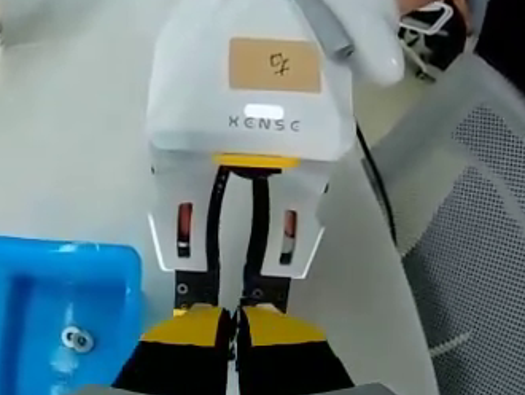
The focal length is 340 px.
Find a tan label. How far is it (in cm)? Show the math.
Position in the image: (261, 66)
Opposite edges: (230, 63), (319, 67)
Size in pixels = √((319 - 230)² + (67 - 63)²) = 89 px
True size ≈ 2.5 cm
Distance = focal length · true size / size in pixels = 340 · 2.5 / 89 = 9.6 cm
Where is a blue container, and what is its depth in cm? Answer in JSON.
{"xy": [27, 289], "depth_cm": 20.7}
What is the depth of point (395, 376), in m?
0.186
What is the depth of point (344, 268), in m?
0.251
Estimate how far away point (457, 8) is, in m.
1.594
